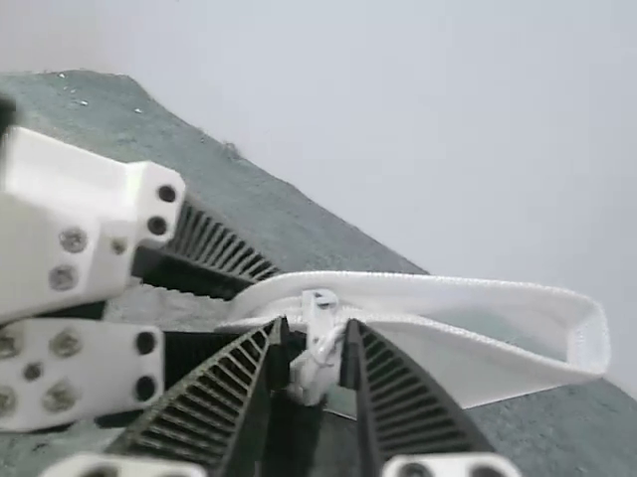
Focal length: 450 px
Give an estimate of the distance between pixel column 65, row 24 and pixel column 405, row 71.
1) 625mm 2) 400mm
1
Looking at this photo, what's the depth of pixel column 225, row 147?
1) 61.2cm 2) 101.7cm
1
